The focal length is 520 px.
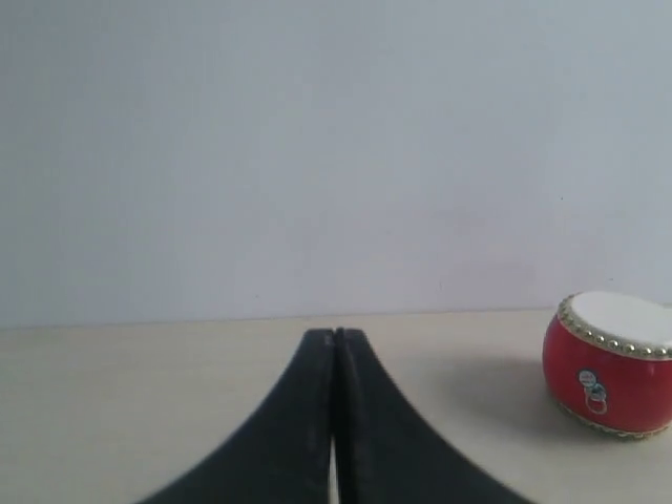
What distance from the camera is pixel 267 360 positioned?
616 mm

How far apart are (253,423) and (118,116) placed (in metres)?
0.576

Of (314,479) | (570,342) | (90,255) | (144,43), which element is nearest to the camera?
(314,479)

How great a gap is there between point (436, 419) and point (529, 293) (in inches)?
11.44

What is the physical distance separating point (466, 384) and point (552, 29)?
16.27 inches

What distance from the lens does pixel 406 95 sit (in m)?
0.606

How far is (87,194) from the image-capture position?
24.15 inches

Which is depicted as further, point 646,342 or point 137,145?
point 137,145

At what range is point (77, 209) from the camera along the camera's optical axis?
61.9cm

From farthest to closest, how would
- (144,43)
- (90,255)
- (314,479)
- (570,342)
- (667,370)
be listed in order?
(90,255) > (144,43) > (570,342) > (667,370) > (314,479)

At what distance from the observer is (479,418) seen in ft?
1.730

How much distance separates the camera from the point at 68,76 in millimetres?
561

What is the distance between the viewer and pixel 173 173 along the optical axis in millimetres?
614

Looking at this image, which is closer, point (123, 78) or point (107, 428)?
point (107, 428)

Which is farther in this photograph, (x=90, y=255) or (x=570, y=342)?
(x=90, y=255)

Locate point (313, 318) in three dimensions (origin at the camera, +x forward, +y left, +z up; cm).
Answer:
(70.9, 2.8, -12.3)

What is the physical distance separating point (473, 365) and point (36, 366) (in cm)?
50.6

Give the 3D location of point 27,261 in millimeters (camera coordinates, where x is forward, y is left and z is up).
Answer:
(639, 374, -40)

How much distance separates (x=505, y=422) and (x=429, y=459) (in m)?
0.506

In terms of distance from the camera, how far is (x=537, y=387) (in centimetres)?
57.5

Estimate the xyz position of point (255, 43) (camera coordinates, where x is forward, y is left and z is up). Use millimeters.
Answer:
(567, 85, 202)

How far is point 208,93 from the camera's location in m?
0.582

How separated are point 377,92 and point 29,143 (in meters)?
0.396
